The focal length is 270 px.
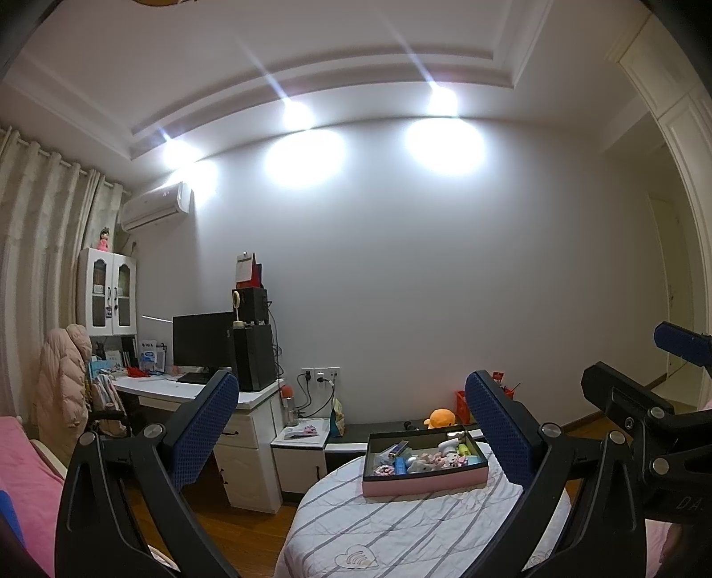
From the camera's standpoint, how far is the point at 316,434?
4.536ft

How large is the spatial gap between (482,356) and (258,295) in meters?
1.440

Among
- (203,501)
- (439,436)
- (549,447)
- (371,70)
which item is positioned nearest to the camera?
(549,447)

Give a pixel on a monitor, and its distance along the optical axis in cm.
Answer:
[203, 340], 161.0 cm

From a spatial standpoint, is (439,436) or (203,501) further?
(203,501)

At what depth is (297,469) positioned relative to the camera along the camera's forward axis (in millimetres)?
1261

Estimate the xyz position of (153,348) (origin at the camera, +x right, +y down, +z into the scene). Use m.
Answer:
(-1.625, 0.464, 1.820)

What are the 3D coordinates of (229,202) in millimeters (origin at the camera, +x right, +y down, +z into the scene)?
(-914, -690, 1874)

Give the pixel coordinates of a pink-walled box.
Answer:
(423, 486)

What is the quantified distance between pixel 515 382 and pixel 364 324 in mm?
1110

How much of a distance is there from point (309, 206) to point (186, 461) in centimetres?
185.2

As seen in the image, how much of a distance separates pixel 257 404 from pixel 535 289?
186.7 cm

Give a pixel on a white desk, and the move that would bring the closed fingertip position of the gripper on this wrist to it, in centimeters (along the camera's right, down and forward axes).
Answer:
[187,391], offset (-94.1, 54.1, 118.8)

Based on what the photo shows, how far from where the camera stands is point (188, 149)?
1.786 metres

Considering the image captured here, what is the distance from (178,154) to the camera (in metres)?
1.803

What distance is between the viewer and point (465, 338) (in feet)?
5.260

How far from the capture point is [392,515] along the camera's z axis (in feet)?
1.294

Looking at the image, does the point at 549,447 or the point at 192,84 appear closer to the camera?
the point at 549,447

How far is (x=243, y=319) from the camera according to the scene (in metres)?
1.461

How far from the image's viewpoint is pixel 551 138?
163.7 centimetres

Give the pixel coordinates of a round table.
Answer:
[401,529]

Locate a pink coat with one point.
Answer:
(62, 378)
